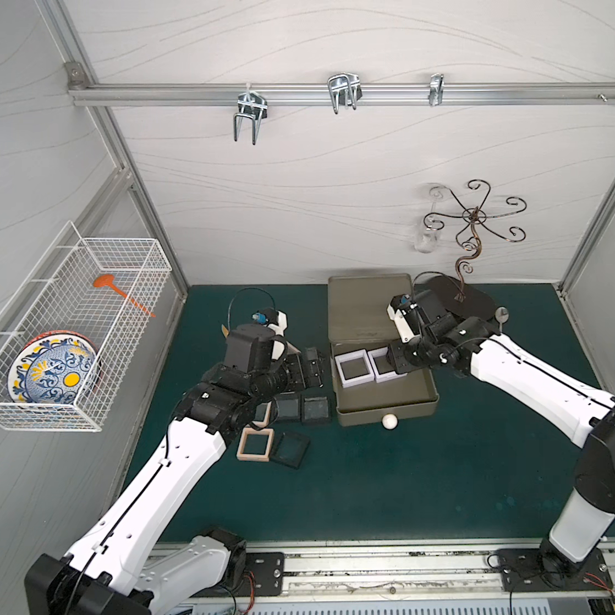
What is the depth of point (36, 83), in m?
0.715
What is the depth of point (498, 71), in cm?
80.3
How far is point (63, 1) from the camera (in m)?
0.724
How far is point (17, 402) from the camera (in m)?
0.573
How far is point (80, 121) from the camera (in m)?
0.816
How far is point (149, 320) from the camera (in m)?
0.742
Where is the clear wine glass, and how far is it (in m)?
(434, 194), 0.974 m
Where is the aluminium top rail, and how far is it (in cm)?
(436, 91), 79.9 cm
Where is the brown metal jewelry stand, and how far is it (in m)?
(457, 297), 1.187 m
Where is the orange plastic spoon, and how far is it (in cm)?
(105, 280), 79.4 cm
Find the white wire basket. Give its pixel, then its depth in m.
(60, 351), 0.633 m
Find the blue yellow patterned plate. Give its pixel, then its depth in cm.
(51, 366), 63.3 cm
